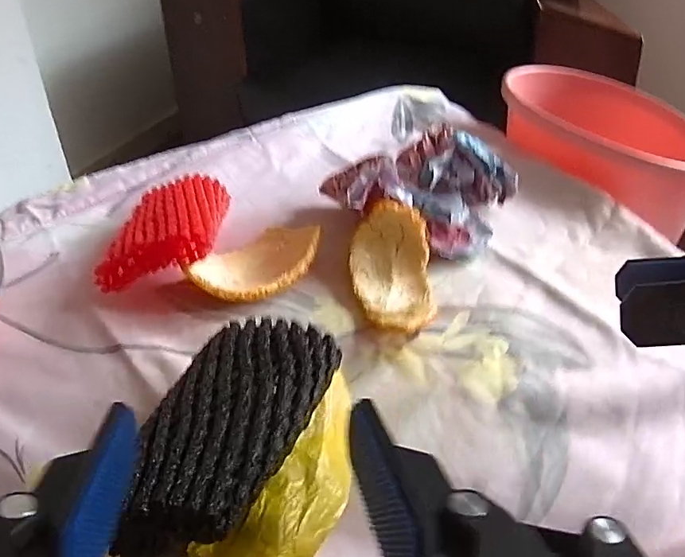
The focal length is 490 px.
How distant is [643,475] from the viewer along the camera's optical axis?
0.562ft

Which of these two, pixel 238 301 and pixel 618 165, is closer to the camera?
pixel 238 301

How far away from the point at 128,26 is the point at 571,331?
139.9cm

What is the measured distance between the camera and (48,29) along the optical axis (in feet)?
3.074

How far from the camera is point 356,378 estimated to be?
212 millimetres

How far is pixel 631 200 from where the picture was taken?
0.327m

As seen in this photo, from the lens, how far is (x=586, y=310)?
9.76 inches

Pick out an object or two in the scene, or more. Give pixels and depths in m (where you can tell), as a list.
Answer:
- yellow plastic bag [305, 505]: 0.133 m
- black foam net [241, 418]
- flowered pink cloth [567, 426]: 0.193 m
- red foam net [165, 231]
- crumpled wrapper [440, 179]: 0.296 m

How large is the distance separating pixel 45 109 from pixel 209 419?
36.36 inches

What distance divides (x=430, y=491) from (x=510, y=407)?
0.131m

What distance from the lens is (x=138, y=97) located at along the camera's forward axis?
4.311 ft

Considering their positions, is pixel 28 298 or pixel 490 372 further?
pixel 28 298

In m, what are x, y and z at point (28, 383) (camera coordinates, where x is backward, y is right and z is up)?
(-0.195, -0.147, -0.051)

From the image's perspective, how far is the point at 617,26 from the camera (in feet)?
2.081

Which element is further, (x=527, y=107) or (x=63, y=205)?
(x=527, y=107)

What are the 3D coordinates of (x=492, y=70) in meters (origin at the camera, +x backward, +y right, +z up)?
(-0.986, 0.350, 0.452)

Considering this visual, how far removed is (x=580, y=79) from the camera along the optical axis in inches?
18.42

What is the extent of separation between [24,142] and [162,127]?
0.691 m
